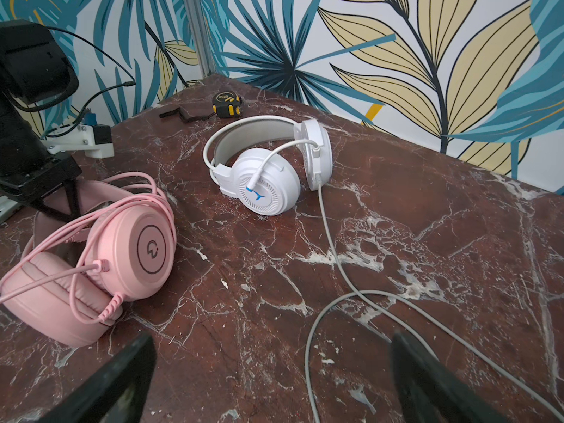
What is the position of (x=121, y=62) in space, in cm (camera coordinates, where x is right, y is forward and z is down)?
(-38.9, 54.7, -33.7)

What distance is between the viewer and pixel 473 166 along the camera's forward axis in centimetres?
42.2

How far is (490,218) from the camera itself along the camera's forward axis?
35.7cm

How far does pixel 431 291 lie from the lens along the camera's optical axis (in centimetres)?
29.4

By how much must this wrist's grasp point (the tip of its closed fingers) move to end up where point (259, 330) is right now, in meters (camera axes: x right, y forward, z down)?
(-0.020, 0.174, 0.076)

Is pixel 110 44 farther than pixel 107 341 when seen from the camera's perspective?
Yes

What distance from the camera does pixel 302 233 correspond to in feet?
1.14

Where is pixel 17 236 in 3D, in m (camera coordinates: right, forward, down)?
(-0.410, 0.348, 0.037)

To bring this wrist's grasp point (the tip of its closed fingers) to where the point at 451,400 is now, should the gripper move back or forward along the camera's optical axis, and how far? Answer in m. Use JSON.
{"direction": "back", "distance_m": 0.028}

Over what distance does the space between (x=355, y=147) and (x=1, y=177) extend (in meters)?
0.51

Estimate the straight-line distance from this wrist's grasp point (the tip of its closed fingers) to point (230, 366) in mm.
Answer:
190

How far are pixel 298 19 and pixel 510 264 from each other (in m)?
0.53

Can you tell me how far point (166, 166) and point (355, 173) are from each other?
34.6 centimetres

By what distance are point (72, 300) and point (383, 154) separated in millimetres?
477

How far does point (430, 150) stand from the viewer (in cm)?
45.1

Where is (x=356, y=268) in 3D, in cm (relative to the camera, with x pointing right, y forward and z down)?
(9.5, 31.3, 6.8)

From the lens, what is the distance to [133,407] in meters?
0.08

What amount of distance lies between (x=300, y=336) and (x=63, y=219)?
349 millimetres

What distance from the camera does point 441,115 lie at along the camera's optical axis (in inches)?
17.31

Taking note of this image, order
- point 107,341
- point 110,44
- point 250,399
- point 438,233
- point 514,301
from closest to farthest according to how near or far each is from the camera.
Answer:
point 250,399 < point 107,341 < point 514,301 < point 438,233 < point 110,44

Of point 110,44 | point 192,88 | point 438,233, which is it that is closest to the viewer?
point 438,233

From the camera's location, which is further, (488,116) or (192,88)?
(192,88)

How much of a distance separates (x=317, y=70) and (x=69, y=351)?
604 millimetres

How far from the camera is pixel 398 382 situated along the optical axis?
92 mm

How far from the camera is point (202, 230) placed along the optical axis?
35.1 centimetres

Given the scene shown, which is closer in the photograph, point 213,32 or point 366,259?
point 366,259

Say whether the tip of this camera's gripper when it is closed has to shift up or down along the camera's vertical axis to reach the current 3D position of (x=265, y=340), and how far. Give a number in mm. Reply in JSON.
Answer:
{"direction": "down", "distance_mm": 84}
